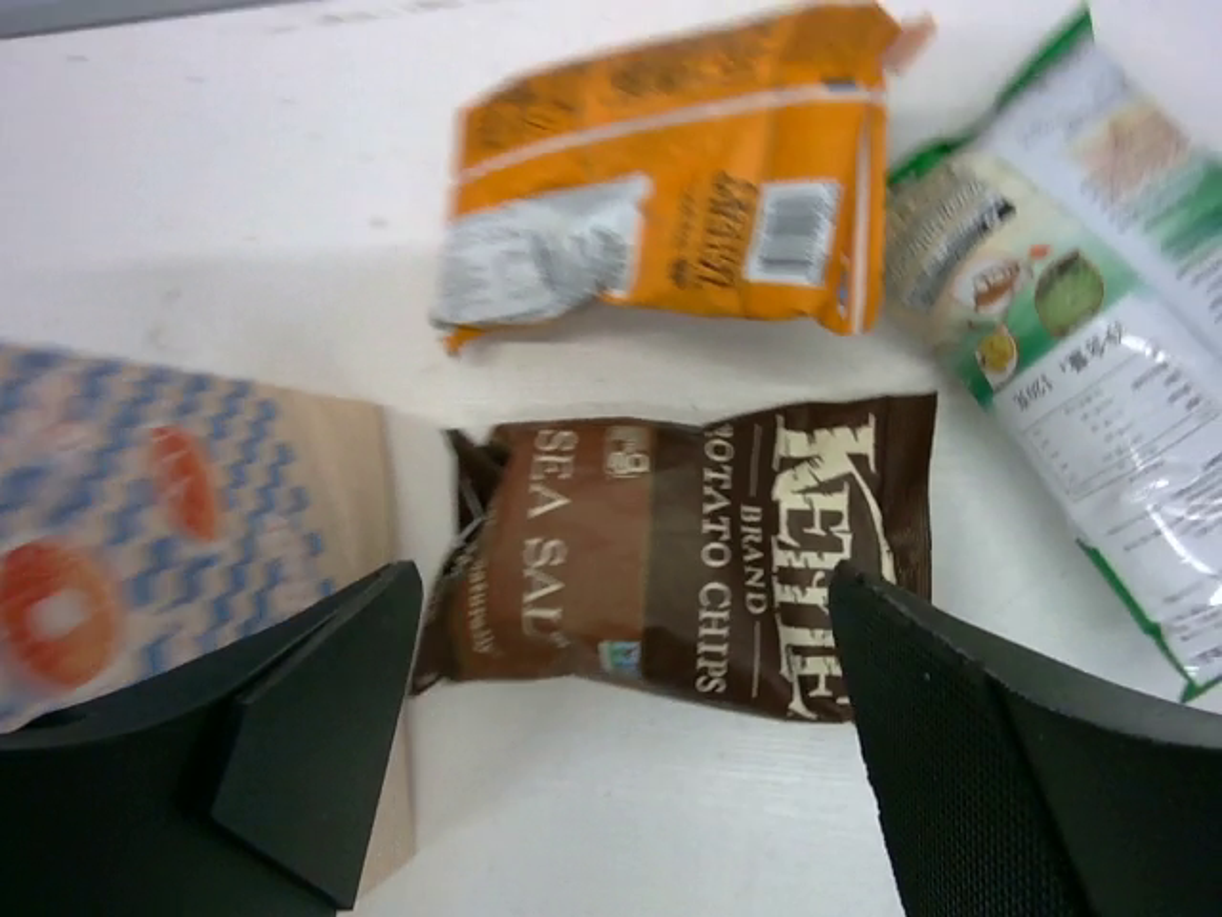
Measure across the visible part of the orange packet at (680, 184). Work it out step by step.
Physical span: about 12.5 cm
Opposite edges: (674, 38), (686, 311)
Span in the image = sqrt((686 - 674)^2 + (311 - 38)^2) = 273 px
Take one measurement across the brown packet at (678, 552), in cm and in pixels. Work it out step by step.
Physical span: about 24.5 cm
Opposite edges: (458, 545), (929, 560)
Span in the image = sqrt((929 - 458)^2 + (560 - 545)^2) = 471 px
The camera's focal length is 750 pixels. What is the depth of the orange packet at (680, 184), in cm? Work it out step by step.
Distance from the camera = focal length * physical span / span in the image = 750 * 12.5 / 273 = 34.3 cm
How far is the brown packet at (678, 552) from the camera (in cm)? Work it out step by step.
Distance from the camera = focal length * physical span / span in the image = 750 * 24.5 / 471 = 39.0 cm
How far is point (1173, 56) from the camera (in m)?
0.377
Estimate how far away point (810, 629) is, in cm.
36.6
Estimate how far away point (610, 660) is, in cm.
36.9
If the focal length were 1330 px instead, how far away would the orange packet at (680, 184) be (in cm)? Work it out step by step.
Distance from the camera = focal length * physical span / span in the image = 1330 * 12.5 / 273 = 60.9 cm
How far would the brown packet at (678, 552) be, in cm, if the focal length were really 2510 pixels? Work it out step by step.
Distance from the camera = focal length * physical span / span in the image = 2510 * 24.5 / 471 = 130.6 cm
